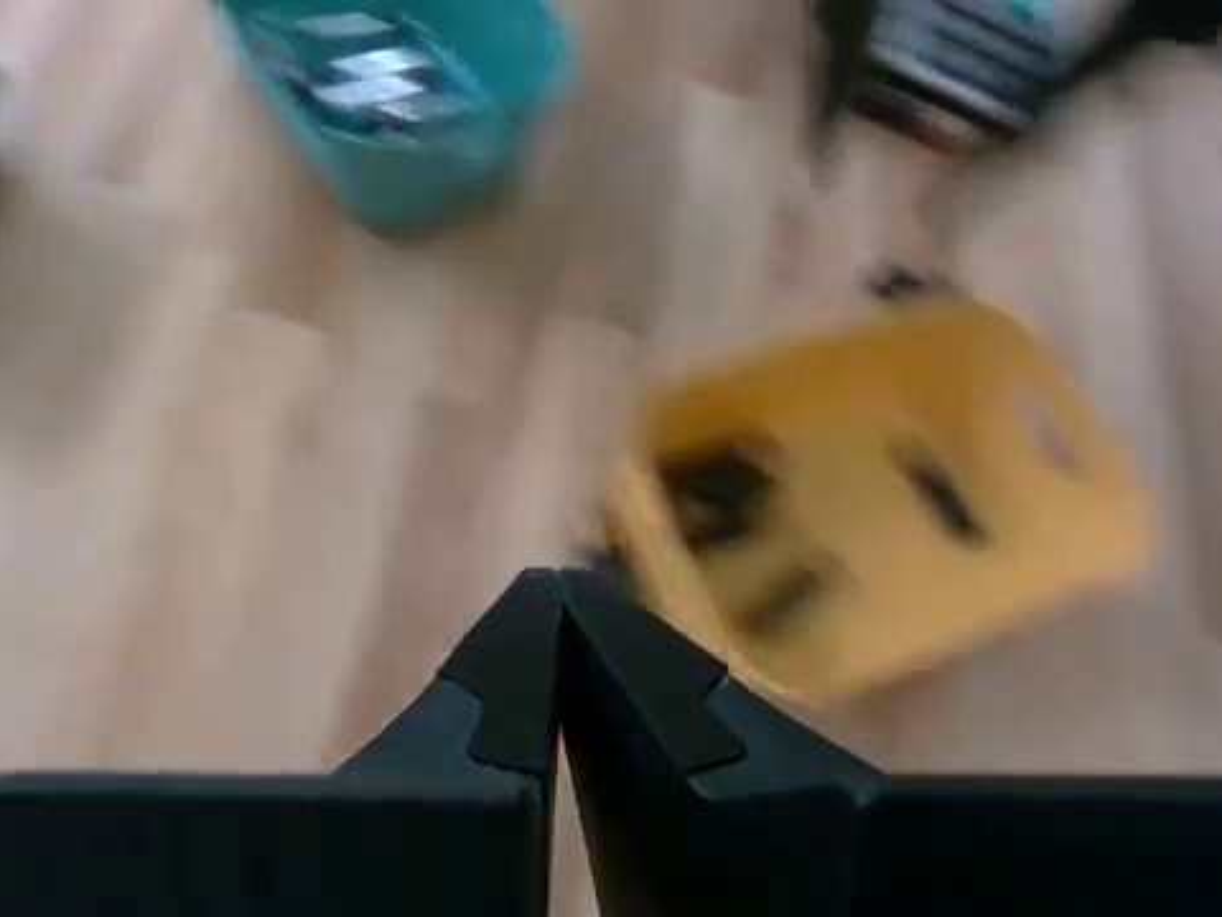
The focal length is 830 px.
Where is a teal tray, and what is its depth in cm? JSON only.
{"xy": [408, 182], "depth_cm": 31.1}
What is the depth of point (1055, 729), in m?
0.284
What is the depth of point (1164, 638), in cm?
30.1
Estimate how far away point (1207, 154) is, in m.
0.405
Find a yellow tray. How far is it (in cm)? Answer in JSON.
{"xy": [933, 383], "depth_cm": 31.0}
